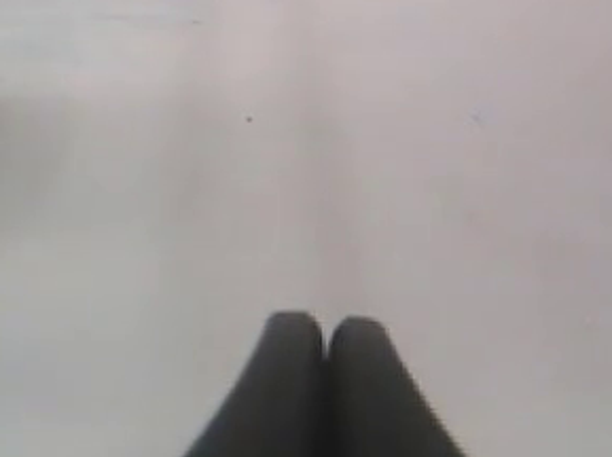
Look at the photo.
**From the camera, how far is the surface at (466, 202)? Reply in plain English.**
Looks like 37.8 centimetres.

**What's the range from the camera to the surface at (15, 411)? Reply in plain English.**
Depth: 30.3 centimetres.

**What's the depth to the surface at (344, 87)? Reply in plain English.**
It's about 43.4 centimetres away.

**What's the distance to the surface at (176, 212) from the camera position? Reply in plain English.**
The depth is 36.9 centimetres.

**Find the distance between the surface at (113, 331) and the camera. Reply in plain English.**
The surface at (113, 331) sits about 32.6 centimetres away.

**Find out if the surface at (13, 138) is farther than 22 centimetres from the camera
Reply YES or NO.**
YES

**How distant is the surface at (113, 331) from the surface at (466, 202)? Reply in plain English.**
I'd say 13.5 centimetres.

